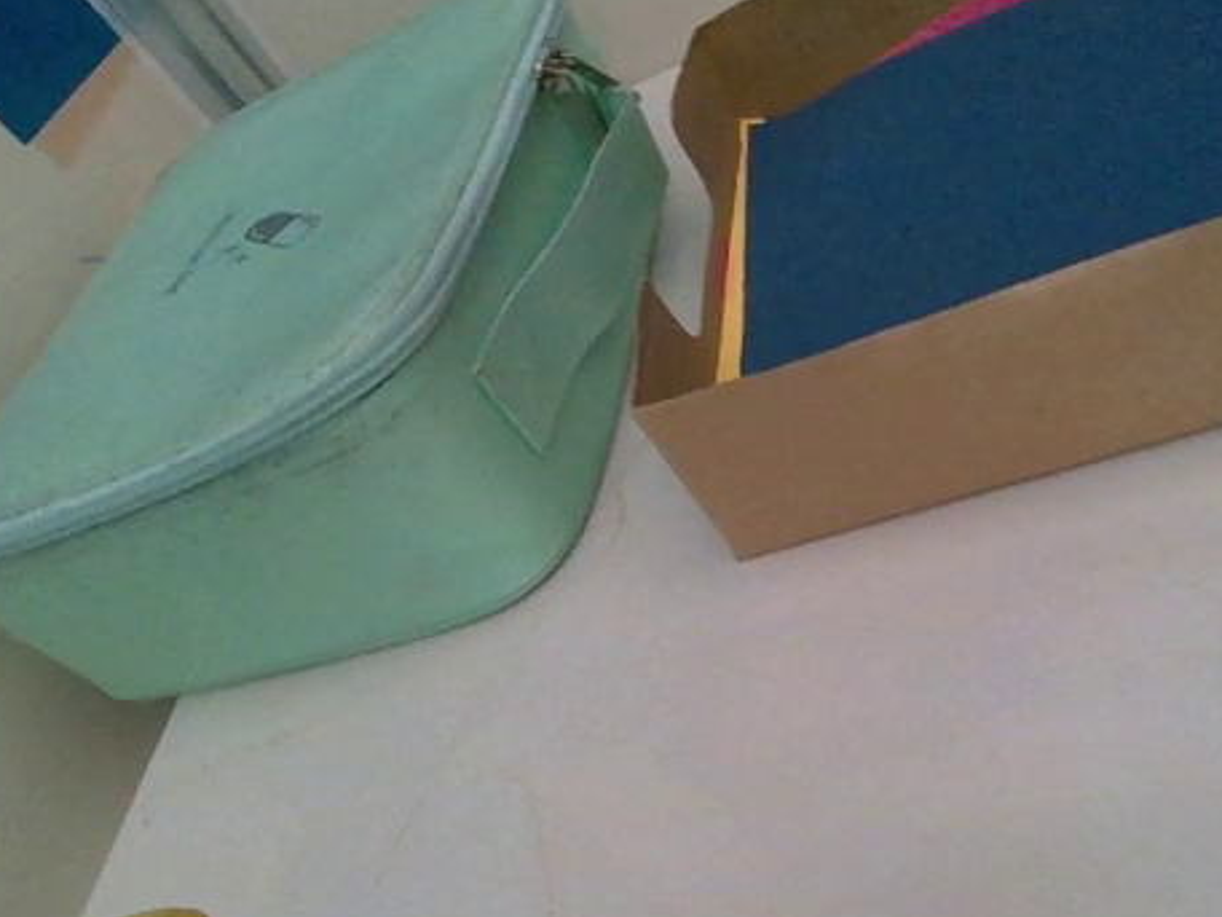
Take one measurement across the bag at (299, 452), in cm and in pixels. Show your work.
True span ~ 27.6 cm
Opposite edges: (117, 693), (591, 67)
Span in the image = sqrt((591 - 117)**2 + (693 - 67)**2) = 785 px
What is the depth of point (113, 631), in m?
0.342
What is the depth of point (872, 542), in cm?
26.8
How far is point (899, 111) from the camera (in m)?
0.355
